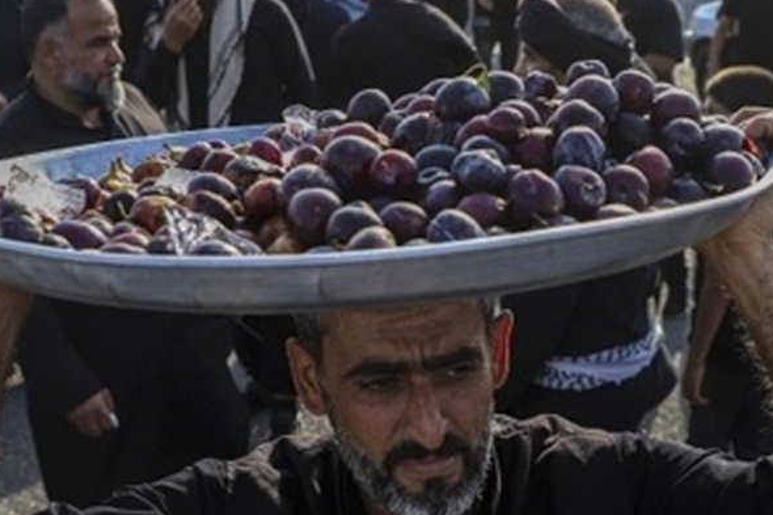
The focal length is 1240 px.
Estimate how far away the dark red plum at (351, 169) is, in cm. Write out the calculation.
Opposite edges: (363, 137), (343, 193)
True span ≈ 7.5 cm
Span in the image = √((363 - 343)² + (193 - 137)²) = 59 px
Distance = focal length · true span / span in the image = 1240 · 7.5 / 59 = 157.6 cm
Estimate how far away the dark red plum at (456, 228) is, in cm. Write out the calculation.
Opposite edges: (426, 236), (484, 230)
True span ≈ 6.3 cm
Span in the image = √((484 - 426)² + (236 - 230)²) = 58 px
Distance = focal length · true span / span in the image = 1240 · 6.3 / 58 = 134.7 cm
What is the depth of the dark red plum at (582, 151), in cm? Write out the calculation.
Opposite edges: (552, 149), (606, 149)
True span ≈ 6.7 cm
Span in the image = 606 - 552 = 54 px
Distance = focal length · true span / span in the image = 1240 · 6.7 / 54 = 153.9 cm
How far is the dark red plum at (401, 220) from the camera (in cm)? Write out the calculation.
Opposite edges: (380, 219), (428, 219)
True span ≈ 5.4 cm
Span in the image = 428 - 380 = 48 px
Distance = focal length · true span / span in the image = 1240 · 5.4 / 48 = 139.5 cm
